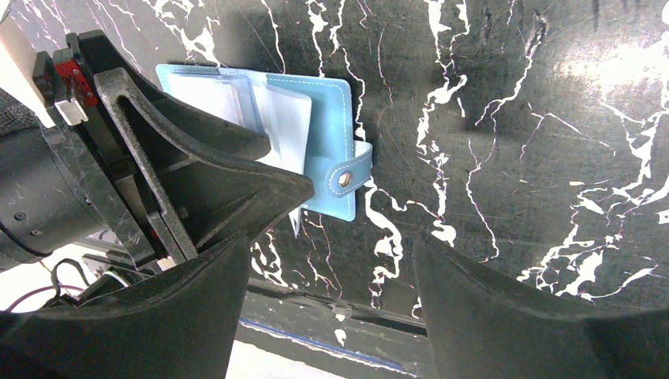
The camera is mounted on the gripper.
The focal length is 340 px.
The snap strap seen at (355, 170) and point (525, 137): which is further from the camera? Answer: the snap strap seen at (355, 170)
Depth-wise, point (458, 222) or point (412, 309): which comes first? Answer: point (458, 222)
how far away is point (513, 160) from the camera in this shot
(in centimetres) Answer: 19.1 centimetres
